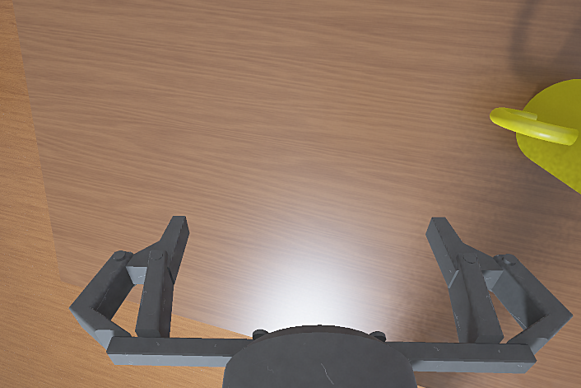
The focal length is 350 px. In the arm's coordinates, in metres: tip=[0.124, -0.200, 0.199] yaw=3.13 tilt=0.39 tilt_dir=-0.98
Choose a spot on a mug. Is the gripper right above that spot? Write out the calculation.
Mug: pixel (578, 142)
Spot straight below the gripper: (341, 136)
Error right in the picture ~ 0.142 m
Error up in the picture ~ 0.024 m
Picture right, in the arm's axes = (cos(yaw), sin(yaw)) = (cos(3.13), sin(3.13)) = (-1.000, 0.012)
Picture up, in the arm's axes = (-sin(yaw), cos(yaw)) = (-0.012, -1.000)
Move = error right * picture right + error up * picture up = 0.142 * (-1.000, 0.012) + 0.024 * (-0.012, -1.000) = (-0.142, -0.022) m
Goal = tip + move = (0.124, -0.200) + (-0.142, -0.022) = (-0.018, -0.222) m
Length of the move = sqrt((-0.142)**2 + (-0.022)**2) = 0.144 m
Lined up (within 0.02 m)? 0.144 >= 0.02, so no
